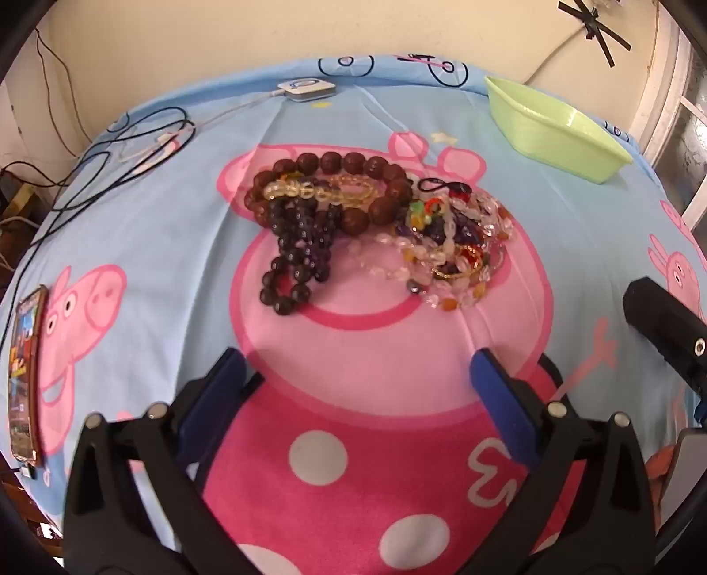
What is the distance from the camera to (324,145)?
0.21m

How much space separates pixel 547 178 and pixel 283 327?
26.0cm

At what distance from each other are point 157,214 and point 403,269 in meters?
0.19

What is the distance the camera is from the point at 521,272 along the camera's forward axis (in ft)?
0.46

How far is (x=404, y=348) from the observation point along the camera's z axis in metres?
0.12

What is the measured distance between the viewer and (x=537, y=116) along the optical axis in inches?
6.75

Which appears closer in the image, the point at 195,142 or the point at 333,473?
the point at 333,473

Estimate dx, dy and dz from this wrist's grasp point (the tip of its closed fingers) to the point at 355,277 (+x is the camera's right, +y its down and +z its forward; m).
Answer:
(-0.001, -0.036, 0.006)

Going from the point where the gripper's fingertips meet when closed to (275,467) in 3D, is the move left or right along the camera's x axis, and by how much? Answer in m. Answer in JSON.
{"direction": "left", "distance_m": 0.033}

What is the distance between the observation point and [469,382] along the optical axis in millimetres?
106

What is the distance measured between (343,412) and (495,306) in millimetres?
89

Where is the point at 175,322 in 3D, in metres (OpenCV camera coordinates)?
(-0.096, 0.022, 0.120)

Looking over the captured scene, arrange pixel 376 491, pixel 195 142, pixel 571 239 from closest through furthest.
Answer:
pixel 376 491 → pixel 571 239 → pixel 195 142

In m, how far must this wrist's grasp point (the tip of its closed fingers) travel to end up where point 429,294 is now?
0.04

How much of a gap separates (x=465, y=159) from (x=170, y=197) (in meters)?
0.25

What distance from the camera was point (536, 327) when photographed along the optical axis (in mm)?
119

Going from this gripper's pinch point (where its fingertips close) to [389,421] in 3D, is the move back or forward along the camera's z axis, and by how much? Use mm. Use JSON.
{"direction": "back", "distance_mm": 31}

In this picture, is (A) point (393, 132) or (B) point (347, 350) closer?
(B) point (347, 350)

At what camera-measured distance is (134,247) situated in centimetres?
15.1

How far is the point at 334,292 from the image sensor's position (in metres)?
0.13

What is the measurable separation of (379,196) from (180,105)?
0.43m

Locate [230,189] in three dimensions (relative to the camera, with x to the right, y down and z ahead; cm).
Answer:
(-9.4, -6.8, 18.0)

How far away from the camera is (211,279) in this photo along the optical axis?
0.14 meters

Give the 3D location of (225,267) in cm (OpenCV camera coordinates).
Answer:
(-7.3, -0.8, 14.0)

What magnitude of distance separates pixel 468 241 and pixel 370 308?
64mm

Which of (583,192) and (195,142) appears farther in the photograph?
(195,142)

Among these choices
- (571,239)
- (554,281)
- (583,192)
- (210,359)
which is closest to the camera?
(210,359)
